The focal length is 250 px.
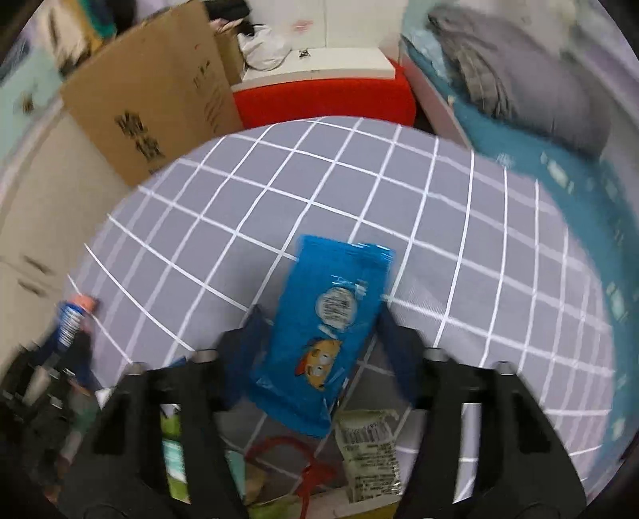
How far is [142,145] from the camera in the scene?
599mm

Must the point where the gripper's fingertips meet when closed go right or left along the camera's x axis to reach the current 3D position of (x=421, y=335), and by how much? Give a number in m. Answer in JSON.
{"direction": "right", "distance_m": 0.039}

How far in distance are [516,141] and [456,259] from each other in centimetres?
77.8

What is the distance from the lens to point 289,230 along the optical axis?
14.1cm

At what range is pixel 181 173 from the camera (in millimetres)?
169

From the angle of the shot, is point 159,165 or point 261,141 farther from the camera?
point 159,165

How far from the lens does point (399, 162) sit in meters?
0.16

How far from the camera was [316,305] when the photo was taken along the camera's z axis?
10.9 centimetres

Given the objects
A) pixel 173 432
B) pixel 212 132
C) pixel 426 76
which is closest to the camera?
pixel 173 432

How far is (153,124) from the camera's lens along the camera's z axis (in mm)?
540

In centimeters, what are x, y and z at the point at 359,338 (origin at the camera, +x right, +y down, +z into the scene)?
(1.7, 4.1, 10.2)

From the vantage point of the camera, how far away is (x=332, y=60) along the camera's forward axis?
84.6 centimetres

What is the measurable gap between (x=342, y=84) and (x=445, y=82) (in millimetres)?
409

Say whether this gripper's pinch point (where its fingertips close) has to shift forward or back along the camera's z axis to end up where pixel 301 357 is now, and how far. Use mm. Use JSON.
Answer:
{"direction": "back", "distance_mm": 28}

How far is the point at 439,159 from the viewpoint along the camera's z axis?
0.520ft

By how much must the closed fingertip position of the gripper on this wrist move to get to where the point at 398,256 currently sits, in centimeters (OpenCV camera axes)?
(4.2, -3.1, 0.1)

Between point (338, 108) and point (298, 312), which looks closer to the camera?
point (298, 312)

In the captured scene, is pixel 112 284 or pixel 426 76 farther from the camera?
pixel 426 76

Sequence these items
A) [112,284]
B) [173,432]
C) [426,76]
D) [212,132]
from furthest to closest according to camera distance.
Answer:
[426,76] → [212,132] → [112,284] → [173,432]

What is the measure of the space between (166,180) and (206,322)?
0.12 m

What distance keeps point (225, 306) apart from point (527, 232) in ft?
0.67

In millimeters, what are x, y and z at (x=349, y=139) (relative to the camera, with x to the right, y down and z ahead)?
(21, -78, 170)

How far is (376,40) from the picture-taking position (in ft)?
2.91

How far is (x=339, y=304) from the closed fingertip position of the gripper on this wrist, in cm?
2.5

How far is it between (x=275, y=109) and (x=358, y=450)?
1.09 metres

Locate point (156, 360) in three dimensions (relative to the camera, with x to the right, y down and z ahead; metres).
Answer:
(-0.097, 0.068, 0.111)
